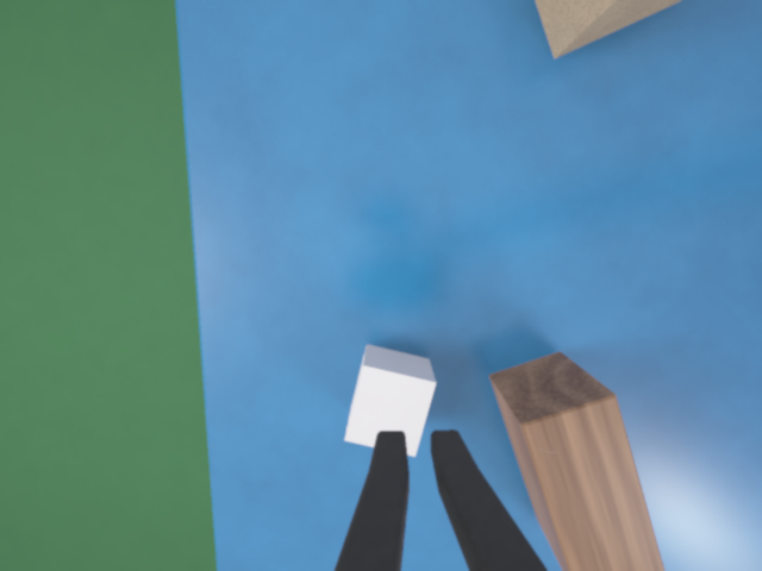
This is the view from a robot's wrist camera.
Does the block at (578, 465) lie closer than 110 mm to the tips of the claw? True or false? -> True
Tell me how to nudge the arm so it's aiming right at point (276, 188). I need it in millimetres. Answer in a sentence. -> Lining up the fingers on point (276, 188) means moving them 66 mm left and 83 mm up.
Is point (251, 559) to the gripper's left or to its right? Answer in a sentence. -> In this image, point (251, 559) sits on the gripper's left.
Suppose you drive the end effector forward by 40 mm. Would you still come up short of the block at (391, 396)? True or false? -> True
Compute the distance along the gripper's forward axis from the finger tips to point (276, 188). I need it in millimetres. Answer in a sentence. -> The approach-axis offset between the TCP and point (276, 188) is 94 mm.
I need to point straight at point (400, 162). How much left/right, how much up/down? I need it in millimetres. Answer in a sentence. -> Lining up the fingers on point (400, 162) means moving them 2 mm left and 96 mm up.
Am I supposed to move up or down in my camera frame to point at point (251, 559)? Answer in a sentence. -> In the gripper's camera frame, the direction toward point (251, 559) is down.
